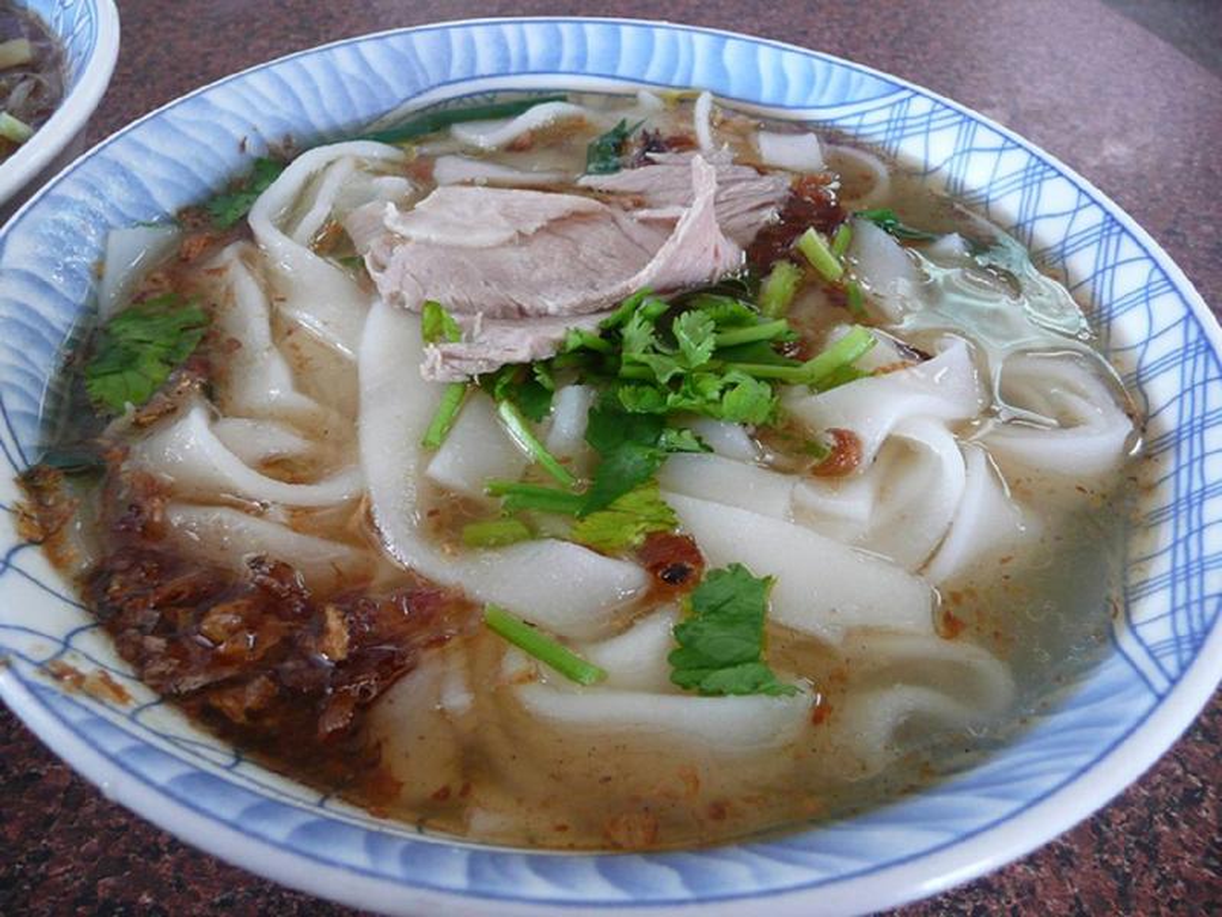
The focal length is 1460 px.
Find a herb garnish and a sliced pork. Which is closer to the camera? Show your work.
Herb garnish: at (726, 638), depth ≈ 21.1 cm
Sliced pork: at (539, 263), depth ≈ 25.4 cm
Comparison: 21.1 < 25.4
Closer to the camera: herb garnish
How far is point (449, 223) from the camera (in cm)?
25.5
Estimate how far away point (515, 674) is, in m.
0.21
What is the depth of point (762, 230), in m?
0.28
